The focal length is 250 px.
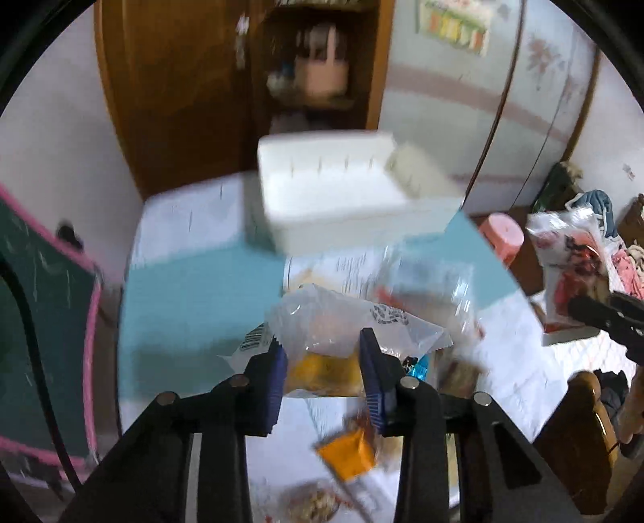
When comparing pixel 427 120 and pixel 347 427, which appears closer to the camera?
pixel 347 427

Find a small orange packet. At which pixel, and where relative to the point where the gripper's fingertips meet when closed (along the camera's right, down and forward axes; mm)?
(348, 455), offset (28, 143, 61)

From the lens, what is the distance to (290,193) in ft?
1.512

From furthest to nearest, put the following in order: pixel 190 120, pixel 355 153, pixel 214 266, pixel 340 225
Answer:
1. pixel 190 120
2. pixel 355 153
3. pixel 214 266
4. pixel 340 225

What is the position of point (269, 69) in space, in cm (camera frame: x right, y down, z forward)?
(-26.9, -108.4, 97.1)

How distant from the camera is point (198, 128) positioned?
113.3 cm

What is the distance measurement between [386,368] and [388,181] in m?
0.495

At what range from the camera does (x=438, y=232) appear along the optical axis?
399 millimetres

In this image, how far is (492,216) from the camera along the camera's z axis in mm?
1050

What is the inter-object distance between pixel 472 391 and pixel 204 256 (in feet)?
1.380

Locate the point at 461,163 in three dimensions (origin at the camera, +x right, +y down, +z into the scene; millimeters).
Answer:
(765, -591, 1094)

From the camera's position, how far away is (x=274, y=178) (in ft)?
1.578

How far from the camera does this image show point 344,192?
469 mm

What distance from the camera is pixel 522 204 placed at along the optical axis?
1.622 metres

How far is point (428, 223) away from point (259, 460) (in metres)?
0.406

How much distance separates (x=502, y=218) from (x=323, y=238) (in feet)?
4.067

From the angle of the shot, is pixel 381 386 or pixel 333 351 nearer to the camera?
pixel 381 386

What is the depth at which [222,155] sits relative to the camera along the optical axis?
4.365ft
